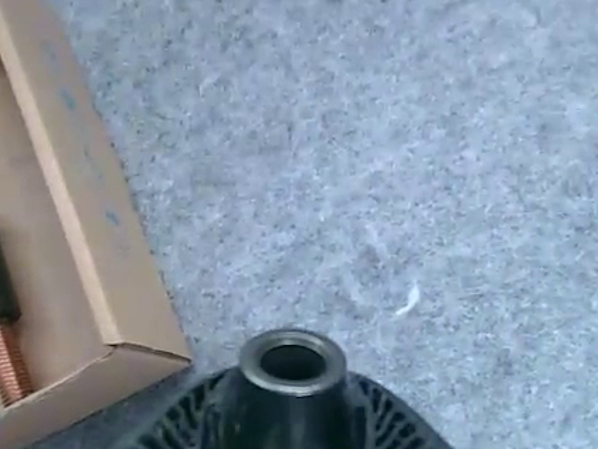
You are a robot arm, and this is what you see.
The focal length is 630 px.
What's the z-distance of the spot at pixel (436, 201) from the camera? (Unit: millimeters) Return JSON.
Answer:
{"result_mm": 203}
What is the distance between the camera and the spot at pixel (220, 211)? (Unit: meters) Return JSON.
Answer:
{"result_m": 0.218}
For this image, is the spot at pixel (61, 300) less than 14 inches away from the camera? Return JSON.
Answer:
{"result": true}
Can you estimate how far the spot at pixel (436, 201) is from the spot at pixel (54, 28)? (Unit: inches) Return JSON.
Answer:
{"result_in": 6.0}
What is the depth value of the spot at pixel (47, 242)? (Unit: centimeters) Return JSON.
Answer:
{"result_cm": 22.8}
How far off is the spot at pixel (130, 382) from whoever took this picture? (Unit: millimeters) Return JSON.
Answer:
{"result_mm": 191}
